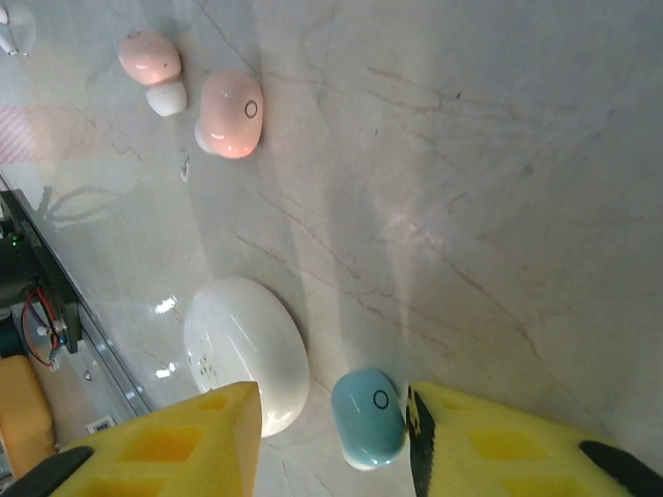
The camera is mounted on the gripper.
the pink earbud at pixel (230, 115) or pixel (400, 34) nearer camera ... pixel (400, 34)
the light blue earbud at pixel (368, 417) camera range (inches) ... 4
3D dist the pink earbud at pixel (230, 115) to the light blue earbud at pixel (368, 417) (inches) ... 3
